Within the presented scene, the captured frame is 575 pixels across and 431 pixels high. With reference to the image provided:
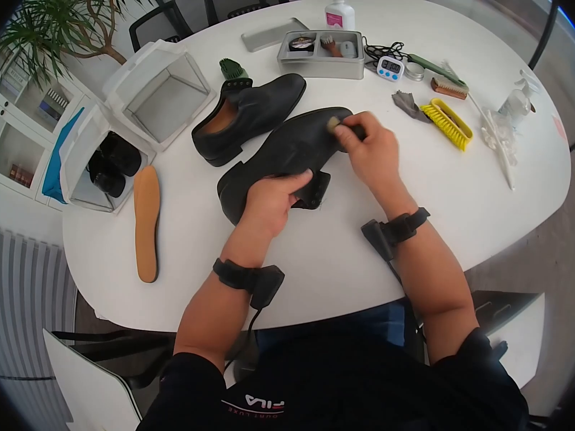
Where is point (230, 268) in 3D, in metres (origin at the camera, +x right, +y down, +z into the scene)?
(-0.081, 0.076, 0.302)

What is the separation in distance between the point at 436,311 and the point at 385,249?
0.132 m

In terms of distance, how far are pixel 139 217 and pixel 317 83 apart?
1.783 feet

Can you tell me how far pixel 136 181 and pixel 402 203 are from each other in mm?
598

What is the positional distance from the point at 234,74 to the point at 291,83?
175 millimetres

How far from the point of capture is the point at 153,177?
1.520ft

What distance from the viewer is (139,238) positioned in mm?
439

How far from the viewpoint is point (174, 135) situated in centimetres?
49.6

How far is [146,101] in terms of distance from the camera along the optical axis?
1.951 ft

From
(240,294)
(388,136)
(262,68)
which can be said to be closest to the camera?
(388,136)

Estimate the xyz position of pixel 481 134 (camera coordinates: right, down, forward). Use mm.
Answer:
(462, -187, 343)

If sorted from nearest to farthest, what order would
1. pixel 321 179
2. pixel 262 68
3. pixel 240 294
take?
pixel 240 294
pixel 321 179
pixel 262 68

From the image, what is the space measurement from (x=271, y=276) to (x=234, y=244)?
72 millimetres

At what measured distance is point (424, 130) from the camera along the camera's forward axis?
379 mm

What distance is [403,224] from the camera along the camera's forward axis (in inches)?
11.16

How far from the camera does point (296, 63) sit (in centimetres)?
44.5

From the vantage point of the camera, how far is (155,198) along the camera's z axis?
1.494ft

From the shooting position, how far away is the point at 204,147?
0.417 m

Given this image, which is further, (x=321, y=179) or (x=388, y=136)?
(x=321, y=179)

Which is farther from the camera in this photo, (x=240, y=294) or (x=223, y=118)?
(x=223, y=118)

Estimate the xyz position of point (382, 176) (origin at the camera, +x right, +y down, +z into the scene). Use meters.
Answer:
(0.132, -0.053, 0.285)

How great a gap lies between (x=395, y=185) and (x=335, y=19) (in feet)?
1.754

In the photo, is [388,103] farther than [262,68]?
No
